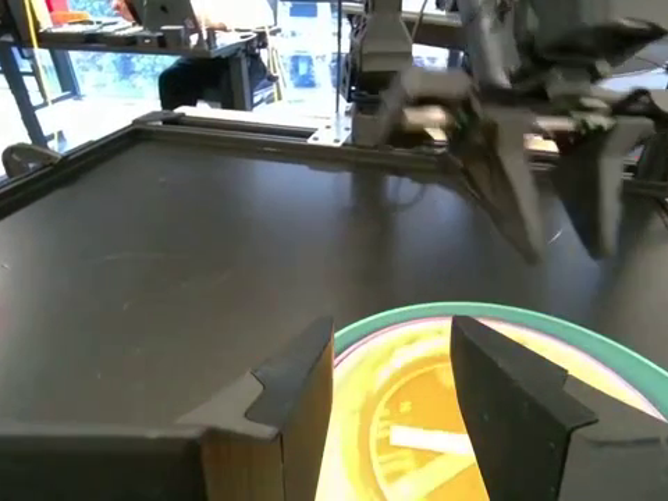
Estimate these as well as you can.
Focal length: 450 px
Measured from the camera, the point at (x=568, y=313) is 36.4 cm away.
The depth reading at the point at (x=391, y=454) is 23.4 cm.
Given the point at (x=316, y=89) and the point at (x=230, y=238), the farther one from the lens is the point at (x=316, y=89).
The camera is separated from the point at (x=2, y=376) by 31.5 cm.
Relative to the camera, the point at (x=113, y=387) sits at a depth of 30.5 cm.
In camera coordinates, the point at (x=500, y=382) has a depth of 7.6 cm.
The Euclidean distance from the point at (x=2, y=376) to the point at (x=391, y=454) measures 27.3 cm.
